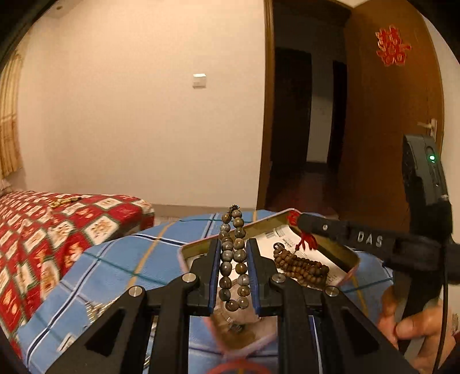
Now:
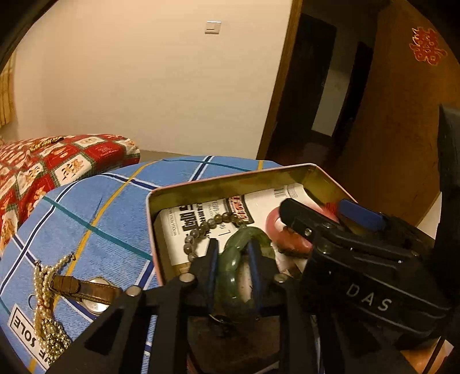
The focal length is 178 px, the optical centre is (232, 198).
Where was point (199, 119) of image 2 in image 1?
[199, 171]
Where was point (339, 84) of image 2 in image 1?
[323, 108]
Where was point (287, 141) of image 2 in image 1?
[285, 176]
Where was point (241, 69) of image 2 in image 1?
[230, 119]
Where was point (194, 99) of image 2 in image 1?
[192, 153]
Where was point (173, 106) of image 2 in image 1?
[174, 161]
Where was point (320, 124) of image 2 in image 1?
[313, 153]
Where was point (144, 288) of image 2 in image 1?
hidden
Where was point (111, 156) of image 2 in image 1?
[132, 217]
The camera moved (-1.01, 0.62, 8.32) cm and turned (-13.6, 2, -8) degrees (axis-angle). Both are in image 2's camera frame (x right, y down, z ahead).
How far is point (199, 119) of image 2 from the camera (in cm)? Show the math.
In image 1: (199, 171)
Lens distortion: too large to triangulate
Estimated depth ≈ 110.3 cm
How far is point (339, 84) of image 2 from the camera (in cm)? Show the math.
In image 1: (323, 108)
Lens distortion: too large to triangulate
Estimated depth ≈ 199.4 cm
